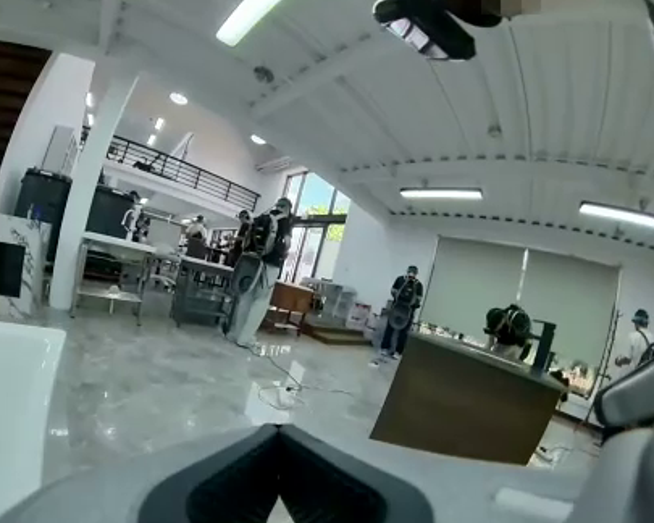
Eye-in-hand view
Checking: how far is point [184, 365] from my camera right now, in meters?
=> 1.45
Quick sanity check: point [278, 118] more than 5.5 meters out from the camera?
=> No
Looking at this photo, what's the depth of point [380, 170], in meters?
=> 3.86
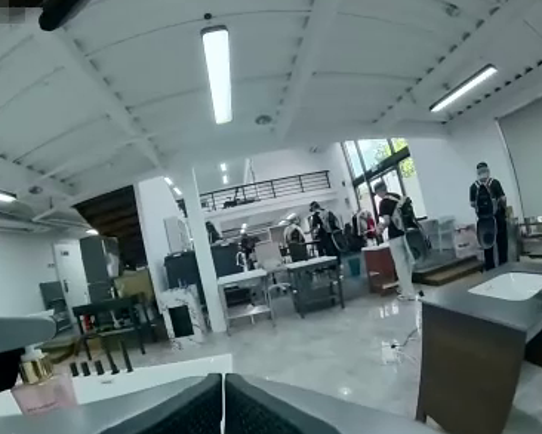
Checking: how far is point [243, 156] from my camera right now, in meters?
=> 3.57
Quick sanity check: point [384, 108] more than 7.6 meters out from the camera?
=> No
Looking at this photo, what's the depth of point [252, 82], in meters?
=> 2.42
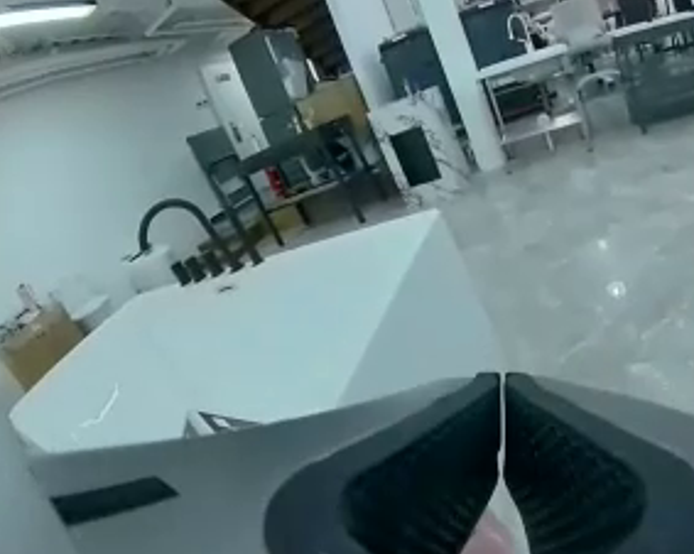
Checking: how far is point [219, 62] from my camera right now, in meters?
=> 4.98
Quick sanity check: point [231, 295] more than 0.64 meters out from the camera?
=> Yes
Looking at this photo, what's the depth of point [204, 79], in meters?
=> 4.81
